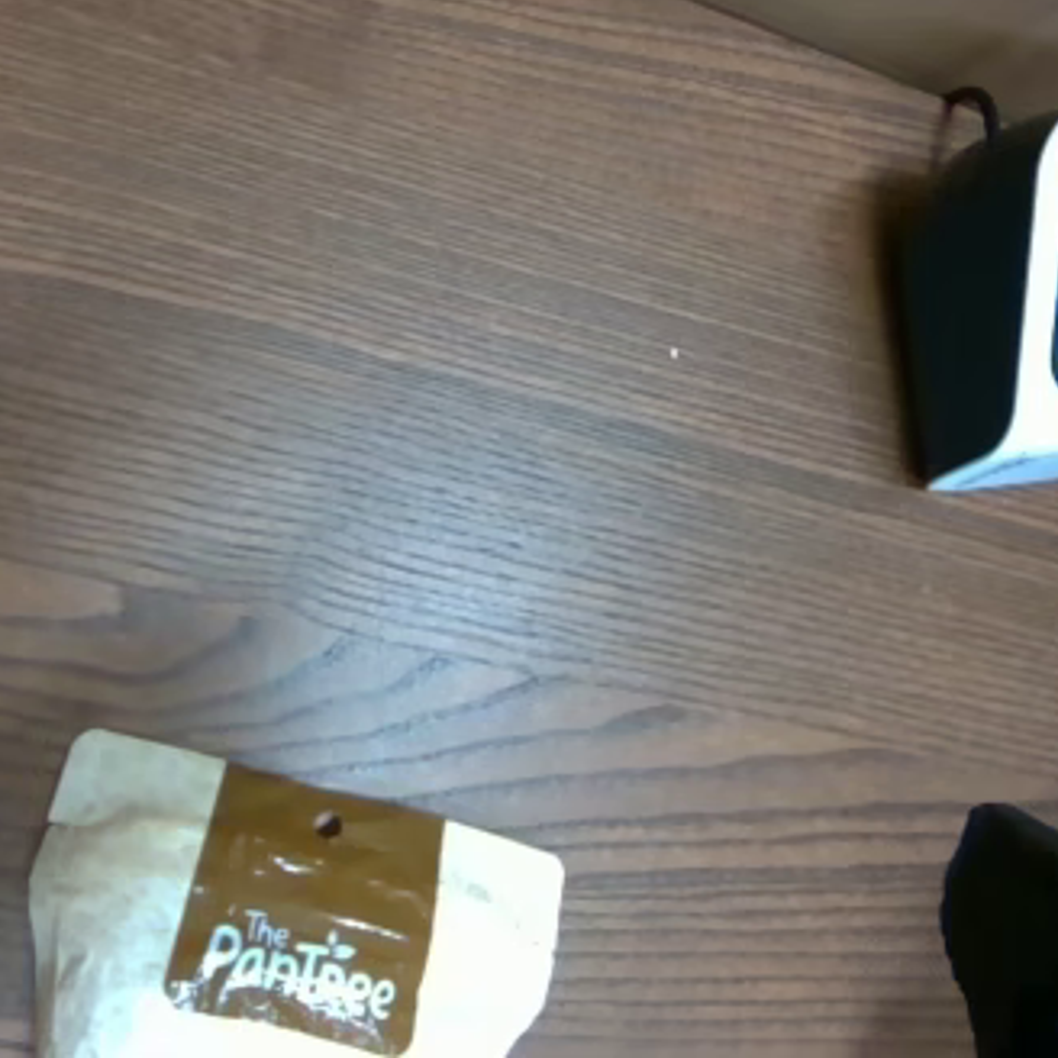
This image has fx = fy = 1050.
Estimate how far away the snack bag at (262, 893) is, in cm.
30.8
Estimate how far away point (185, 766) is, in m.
0.30
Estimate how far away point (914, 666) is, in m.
0.38
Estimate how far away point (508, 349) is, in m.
0.35
